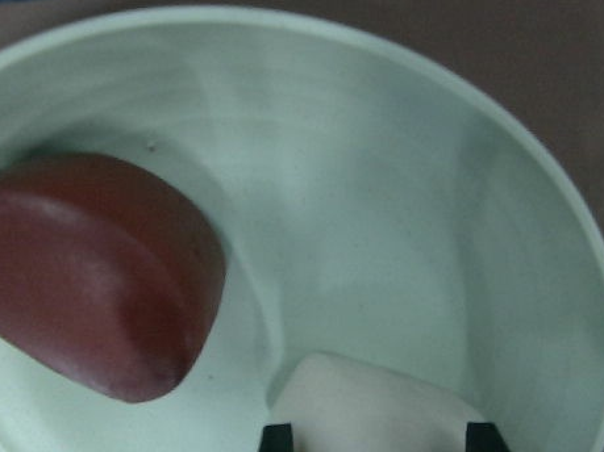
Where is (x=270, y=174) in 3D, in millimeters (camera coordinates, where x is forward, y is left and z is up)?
(154, 8, 13)

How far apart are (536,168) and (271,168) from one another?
6.3 cm

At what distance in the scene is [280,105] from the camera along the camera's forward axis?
146 mm

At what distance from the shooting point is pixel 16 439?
18.6 cm

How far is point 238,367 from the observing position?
17.9cm

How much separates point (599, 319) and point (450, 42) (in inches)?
3.02

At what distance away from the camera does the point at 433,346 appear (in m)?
0.173

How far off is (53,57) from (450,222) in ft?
0.327

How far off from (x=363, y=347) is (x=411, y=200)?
47mm

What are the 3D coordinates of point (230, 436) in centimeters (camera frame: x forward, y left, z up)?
(18.9, 2.2, -6.6)

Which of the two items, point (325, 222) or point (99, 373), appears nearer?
point (99, 373)

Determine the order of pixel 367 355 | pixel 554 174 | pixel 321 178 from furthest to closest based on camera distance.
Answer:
pixel 367 355, pixel 321 178, pixel 554 174

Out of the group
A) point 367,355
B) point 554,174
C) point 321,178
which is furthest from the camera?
point 367,355

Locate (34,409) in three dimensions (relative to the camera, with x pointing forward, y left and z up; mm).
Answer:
(184, 79, -55)

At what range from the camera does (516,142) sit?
0.130m

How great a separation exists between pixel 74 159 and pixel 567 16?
11.8cm

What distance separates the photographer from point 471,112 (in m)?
0.133

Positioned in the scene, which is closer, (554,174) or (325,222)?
(554,174)

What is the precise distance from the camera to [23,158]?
0.149 meters

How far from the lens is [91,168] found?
139 millimetres

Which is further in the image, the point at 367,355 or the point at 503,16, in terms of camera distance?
the point at 367,355

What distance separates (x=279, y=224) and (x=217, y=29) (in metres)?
0.052

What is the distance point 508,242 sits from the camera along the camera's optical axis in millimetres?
153
